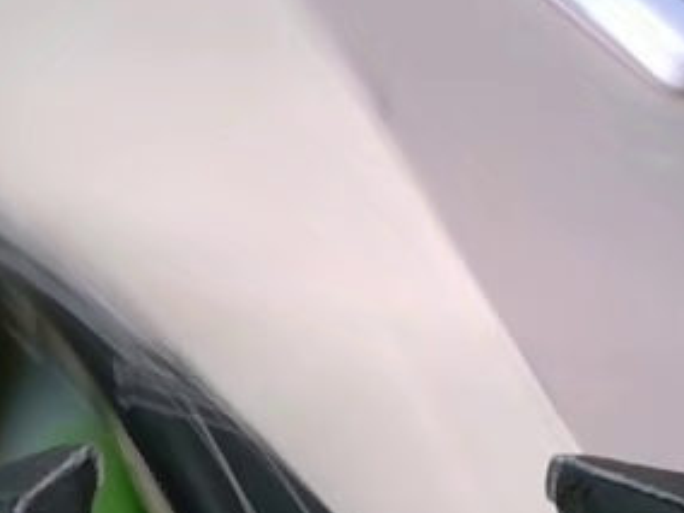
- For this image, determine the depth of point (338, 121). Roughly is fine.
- 46 centimeters
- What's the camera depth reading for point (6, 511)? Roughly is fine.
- 7 centimeters
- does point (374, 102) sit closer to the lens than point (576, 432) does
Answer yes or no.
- No
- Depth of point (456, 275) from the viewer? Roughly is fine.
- 41 centimeters
